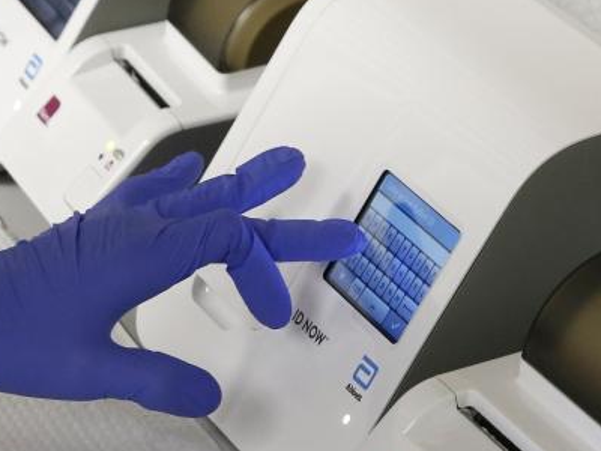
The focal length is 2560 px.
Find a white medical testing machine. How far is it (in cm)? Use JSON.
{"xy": [430, 197], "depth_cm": 101.8}
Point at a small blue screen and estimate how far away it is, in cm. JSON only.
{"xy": [394, 256], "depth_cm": 103.1}
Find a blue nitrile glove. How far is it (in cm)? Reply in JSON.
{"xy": [114, 274], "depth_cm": 102.2}
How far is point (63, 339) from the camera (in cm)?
103.5
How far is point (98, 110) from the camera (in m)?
1.181
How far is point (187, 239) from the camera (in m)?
1.020
